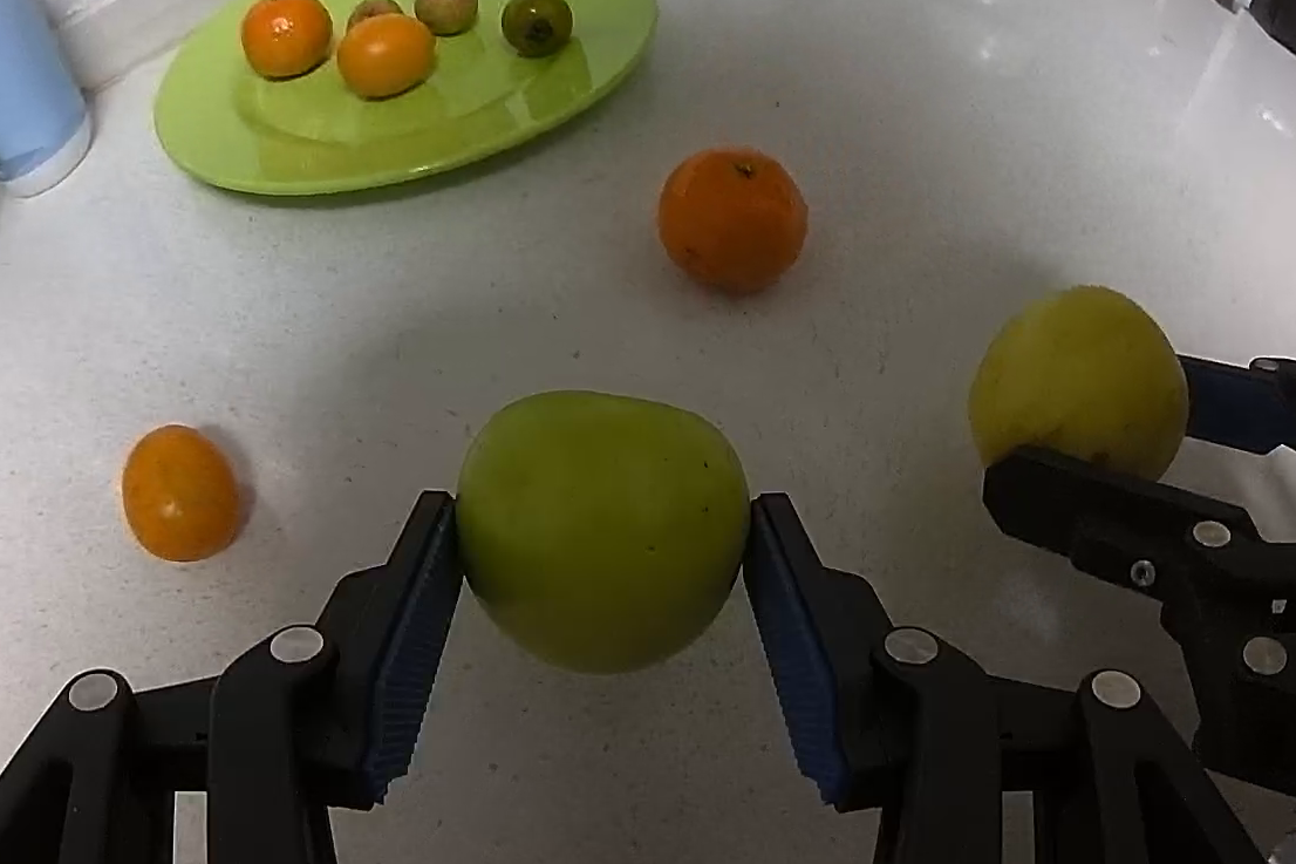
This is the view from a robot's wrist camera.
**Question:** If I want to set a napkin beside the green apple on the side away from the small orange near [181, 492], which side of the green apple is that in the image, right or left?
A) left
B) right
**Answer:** B

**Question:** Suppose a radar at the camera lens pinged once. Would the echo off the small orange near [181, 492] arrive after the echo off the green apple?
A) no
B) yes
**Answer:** B

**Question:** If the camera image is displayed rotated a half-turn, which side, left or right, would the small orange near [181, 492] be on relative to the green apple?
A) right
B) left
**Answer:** A

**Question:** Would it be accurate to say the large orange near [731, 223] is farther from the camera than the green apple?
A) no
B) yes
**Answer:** B

